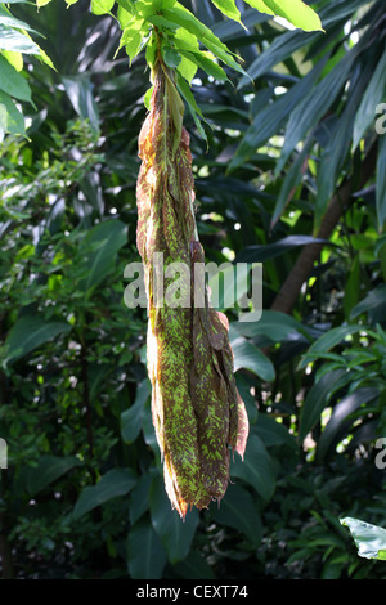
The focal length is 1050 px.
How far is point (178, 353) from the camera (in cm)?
81.9
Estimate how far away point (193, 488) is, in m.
0.823
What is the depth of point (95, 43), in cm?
223.7
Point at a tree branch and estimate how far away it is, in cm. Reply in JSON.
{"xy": [323, 233], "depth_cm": 208.1}
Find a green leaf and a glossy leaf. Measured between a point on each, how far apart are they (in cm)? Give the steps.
Green leaf: at (336, 152), depth: about 179.5 cm
Glossy leaf: at (171, 523), depth: about 172.4 cm
Gap across the image: about 67.8 cm
Depth gap = 179.5 - 172.4 = 7.1 cm
Total distance = sqrt(gap across the image^2 + depth gap^2) = sqrt(67.8^2 + 7.1^2) = 68.2 cm
